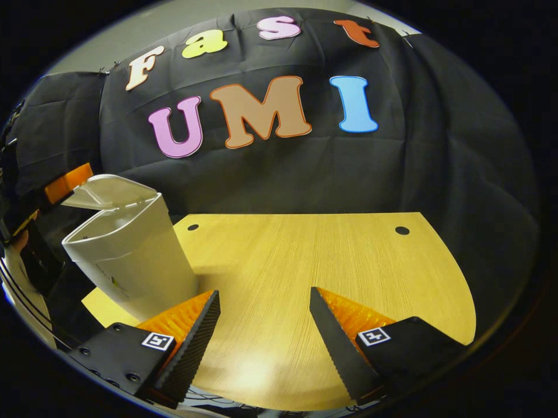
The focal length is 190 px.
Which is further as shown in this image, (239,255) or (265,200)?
(265,200)

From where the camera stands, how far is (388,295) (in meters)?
0.331

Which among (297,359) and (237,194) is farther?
(237,194)

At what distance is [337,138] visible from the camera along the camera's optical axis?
65.6 cm

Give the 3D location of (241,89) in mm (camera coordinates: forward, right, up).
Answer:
(612, -128, 552)

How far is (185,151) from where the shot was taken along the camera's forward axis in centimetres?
75.1

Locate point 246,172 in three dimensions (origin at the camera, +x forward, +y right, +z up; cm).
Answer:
(76.4, -12.8, 17.4)

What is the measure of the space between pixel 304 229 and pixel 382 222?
30.8 cm

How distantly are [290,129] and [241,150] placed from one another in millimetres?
217

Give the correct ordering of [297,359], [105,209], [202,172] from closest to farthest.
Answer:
1. [297,359]
2. [105,209]
3. [202,172]

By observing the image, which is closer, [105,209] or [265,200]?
[105,209]

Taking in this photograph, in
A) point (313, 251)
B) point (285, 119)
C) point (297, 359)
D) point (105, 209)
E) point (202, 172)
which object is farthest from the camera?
point (202, 172)

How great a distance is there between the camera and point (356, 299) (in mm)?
341

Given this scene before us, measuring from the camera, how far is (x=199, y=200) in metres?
0.850

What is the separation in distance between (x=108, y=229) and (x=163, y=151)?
59.8 centimetres

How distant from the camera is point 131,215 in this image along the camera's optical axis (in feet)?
1.052

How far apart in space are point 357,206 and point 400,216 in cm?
19.6

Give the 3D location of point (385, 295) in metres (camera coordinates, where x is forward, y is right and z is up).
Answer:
(0.334, 0.244, -0.207)

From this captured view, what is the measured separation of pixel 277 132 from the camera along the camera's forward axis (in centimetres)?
68.0

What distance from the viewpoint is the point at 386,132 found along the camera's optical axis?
60.4 centimetres

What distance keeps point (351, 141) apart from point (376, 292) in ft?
1.910

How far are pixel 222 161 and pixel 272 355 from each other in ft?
2.522

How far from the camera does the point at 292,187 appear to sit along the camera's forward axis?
0.767m
